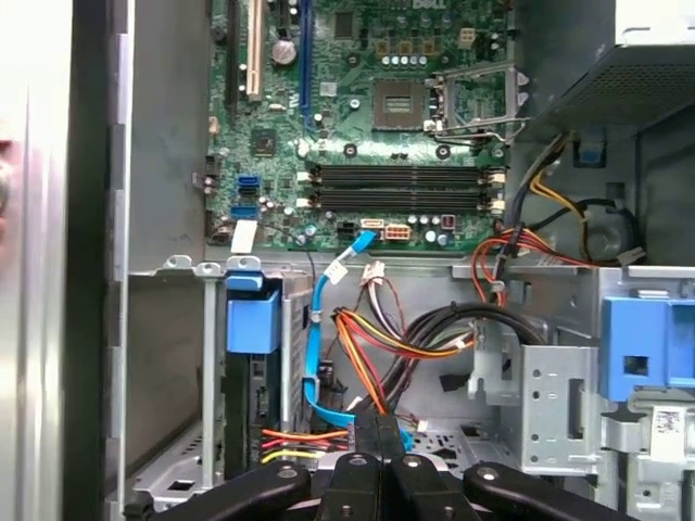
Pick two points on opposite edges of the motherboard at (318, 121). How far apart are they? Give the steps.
True size ≈ 24.1 cm
Edge pixels: (209, 118), (512, 128)
Size in pixels = sqrt((512 - 209)^2 + (128 - 118)^2) = 303 px
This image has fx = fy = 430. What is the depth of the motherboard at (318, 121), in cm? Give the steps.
Depth = focal length * true size / size in pixels = 430 * 24.1 / 303 = 34.2 cm
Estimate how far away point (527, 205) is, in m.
0.350
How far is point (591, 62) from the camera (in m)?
0.223
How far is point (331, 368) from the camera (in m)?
0.334
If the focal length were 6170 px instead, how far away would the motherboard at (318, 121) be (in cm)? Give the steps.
Depth = focal length * true size / size in pixels = 6170 * 24.1 / 303 = 490.7 cm
